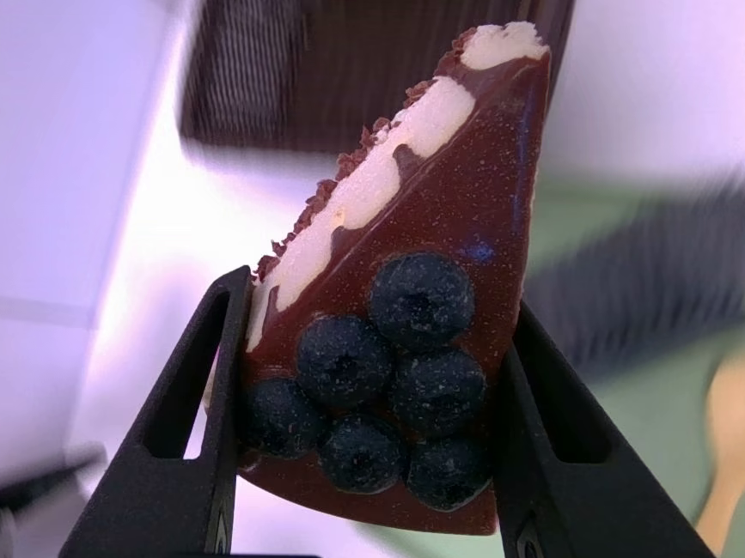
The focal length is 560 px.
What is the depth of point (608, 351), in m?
0.279
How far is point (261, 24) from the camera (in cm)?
49.0
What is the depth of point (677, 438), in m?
0.291
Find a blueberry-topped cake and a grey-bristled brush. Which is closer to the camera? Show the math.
Blueberry-topped cake: pixel (387, 291), depth: about 9.1 cm
Grey-bristled brush: pixel (647, 291), depth: about 27.0 cm
Comparison: 9.1 < 27.0
Closer to the camera: blueberry-topped cake
